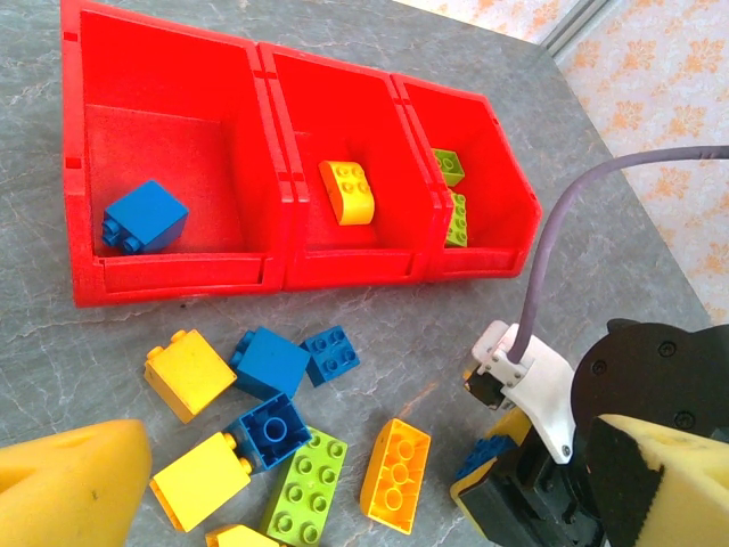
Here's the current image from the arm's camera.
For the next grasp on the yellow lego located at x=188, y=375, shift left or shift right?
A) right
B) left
B
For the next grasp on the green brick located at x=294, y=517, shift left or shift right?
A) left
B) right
A
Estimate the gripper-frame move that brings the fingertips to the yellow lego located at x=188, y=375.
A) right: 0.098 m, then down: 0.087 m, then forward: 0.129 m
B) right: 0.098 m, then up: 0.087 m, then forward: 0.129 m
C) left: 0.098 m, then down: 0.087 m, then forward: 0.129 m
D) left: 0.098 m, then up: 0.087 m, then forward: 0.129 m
C
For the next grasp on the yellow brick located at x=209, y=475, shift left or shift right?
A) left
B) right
A
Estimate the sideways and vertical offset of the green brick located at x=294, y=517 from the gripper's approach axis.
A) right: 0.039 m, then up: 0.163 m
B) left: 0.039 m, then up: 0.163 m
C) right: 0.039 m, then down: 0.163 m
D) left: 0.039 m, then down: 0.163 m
D
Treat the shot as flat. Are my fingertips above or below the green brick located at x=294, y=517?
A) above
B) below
A
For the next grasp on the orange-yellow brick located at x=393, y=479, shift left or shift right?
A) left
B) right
B
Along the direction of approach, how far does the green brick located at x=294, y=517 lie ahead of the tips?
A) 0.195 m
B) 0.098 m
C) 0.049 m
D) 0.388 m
B
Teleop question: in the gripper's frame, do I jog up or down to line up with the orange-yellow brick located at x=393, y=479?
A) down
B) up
A
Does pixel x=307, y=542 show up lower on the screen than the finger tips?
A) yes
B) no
A
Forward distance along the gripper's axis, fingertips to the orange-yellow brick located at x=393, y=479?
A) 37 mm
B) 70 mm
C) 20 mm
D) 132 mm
D
